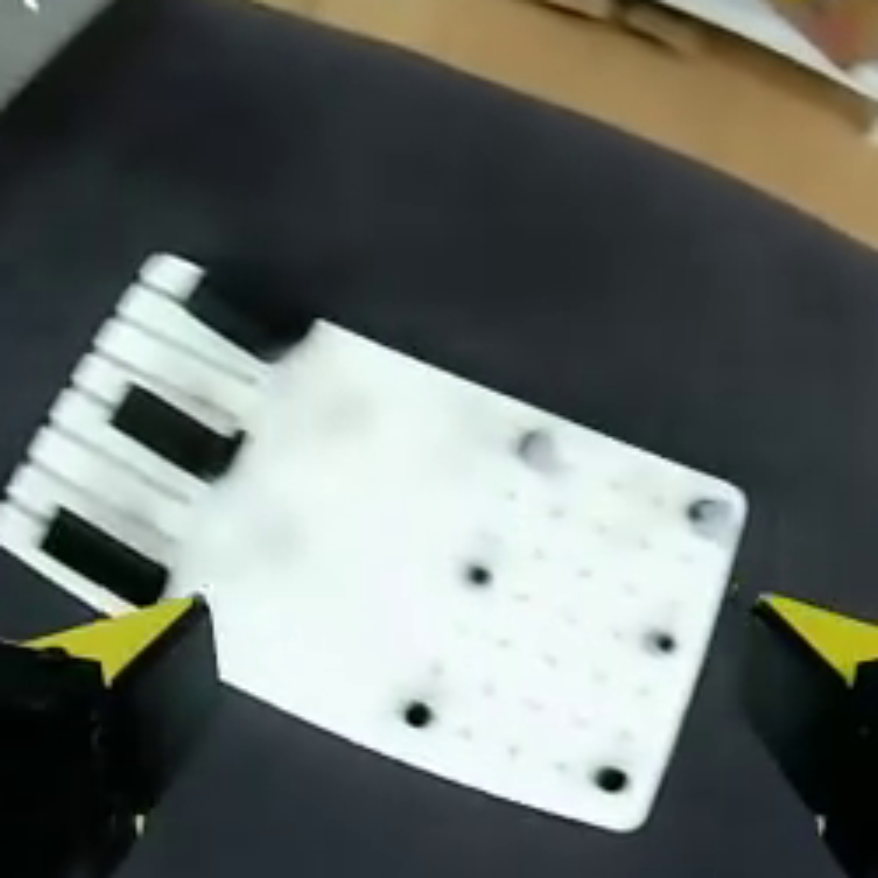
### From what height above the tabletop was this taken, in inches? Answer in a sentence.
It's 11.8 inches up.

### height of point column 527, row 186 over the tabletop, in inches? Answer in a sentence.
It's 0.0 inches up.

